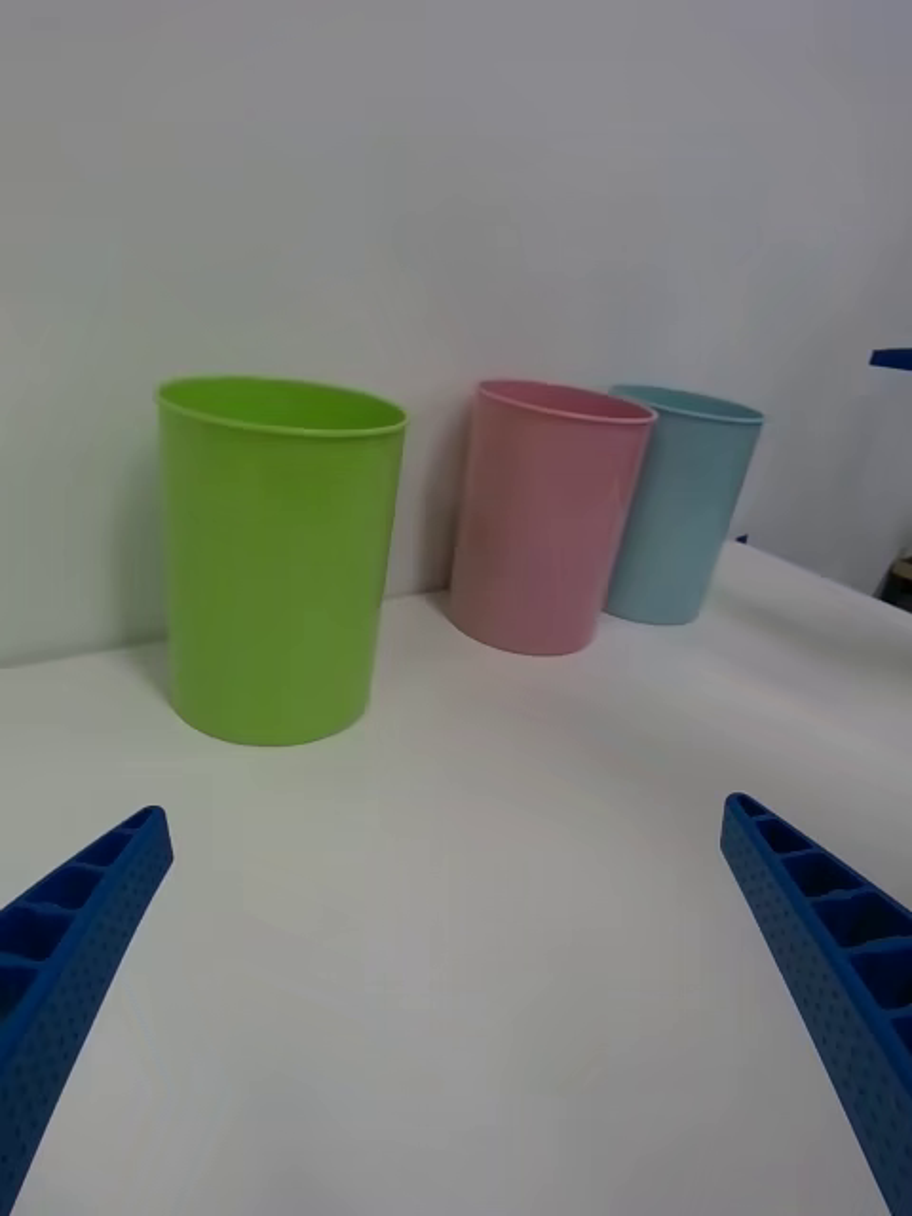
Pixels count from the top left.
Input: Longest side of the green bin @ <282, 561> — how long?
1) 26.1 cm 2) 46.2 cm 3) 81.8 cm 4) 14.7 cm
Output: 1
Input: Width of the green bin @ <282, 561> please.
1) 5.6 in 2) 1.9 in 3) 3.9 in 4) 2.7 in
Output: 1
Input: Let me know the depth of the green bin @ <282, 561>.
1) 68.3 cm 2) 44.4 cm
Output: 2
